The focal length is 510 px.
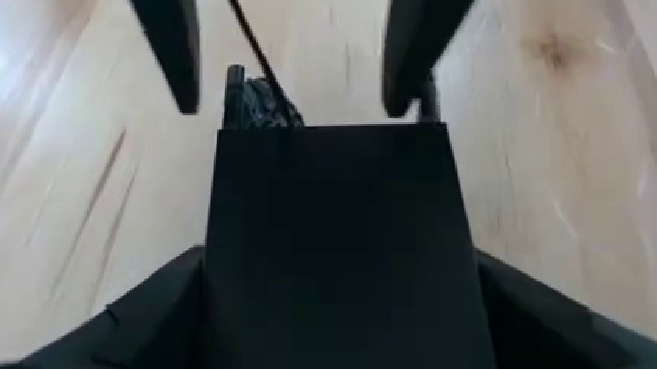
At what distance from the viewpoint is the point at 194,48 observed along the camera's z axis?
100 mm

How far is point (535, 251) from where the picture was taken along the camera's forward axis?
0.146 metres

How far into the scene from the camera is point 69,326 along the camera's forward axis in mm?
134

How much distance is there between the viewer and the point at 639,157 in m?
0.165

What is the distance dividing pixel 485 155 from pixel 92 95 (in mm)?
145

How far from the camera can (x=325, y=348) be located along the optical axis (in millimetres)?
80

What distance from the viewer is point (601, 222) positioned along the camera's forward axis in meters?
0.152

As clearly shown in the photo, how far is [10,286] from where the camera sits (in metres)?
0.141

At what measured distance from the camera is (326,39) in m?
0.201

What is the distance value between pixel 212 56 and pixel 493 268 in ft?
0.477

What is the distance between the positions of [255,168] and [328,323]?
0.035 metres

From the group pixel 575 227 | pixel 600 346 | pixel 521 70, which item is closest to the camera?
pixel 600 346

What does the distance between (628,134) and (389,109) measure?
0.100 m

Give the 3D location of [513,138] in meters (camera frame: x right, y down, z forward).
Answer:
(0.060, -0.015, 0.170)

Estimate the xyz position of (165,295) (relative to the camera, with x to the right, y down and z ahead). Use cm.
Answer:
(-2.5, 1.7, 7.5)

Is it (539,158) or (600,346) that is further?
(539,158)

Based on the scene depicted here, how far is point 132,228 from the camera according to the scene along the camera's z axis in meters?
0.152

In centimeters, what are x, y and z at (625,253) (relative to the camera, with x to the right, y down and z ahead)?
(8.3, 1.9, 14.6)

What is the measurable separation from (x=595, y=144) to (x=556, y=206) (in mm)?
30

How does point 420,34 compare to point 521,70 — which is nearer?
point 420,34

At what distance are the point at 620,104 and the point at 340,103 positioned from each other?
0.095m

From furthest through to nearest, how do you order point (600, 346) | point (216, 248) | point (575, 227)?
point (575, 227)
point (216, 248)
point (600, 346)

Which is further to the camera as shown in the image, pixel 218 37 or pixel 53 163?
pixel 218 37
